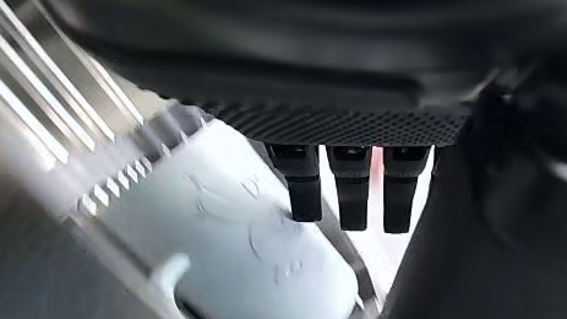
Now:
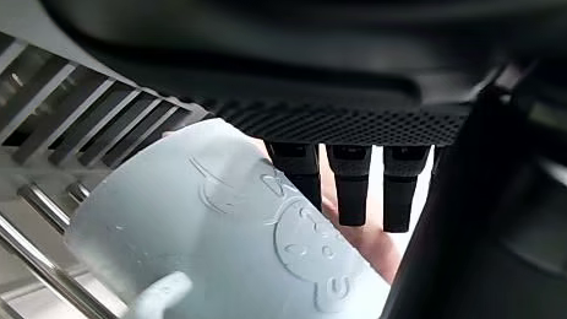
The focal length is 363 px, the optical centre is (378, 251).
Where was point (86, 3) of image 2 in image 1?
on the gripper
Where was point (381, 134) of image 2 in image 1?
on the gripper
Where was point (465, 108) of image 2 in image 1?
on the gripper
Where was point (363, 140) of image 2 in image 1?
on the gripper
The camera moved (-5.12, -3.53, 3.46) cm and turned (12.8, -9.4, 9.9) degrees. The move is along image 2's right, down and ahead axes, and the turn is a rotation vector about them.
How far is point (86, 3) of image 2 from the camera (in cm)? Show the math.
Match in image 1: it moves with the camera, so can't triangulate
Depth by eye ≈ 4.4 cm
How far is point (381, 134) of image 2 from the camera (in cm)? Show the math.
Match in image 1: it moves with the camera, so can't triangulate
Depth by eye ≈ 7.9 cm
